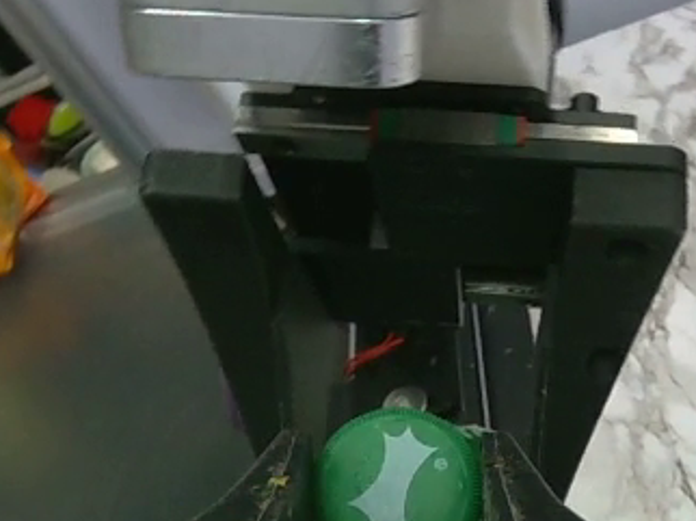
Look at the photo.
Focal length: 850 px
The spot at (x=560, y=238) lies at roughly 17.1 cm from the camera.
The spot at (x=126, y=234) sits 82.9 cm from the camera.
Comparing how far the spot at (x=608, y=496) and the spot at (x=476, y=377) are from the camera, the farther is the spot at (x=476, y=377).
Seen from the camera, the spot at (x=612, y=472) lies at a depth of 43.7 cm.
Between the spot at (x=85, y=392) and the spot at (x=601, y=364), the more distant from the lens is the spot at (x=85, y=392).
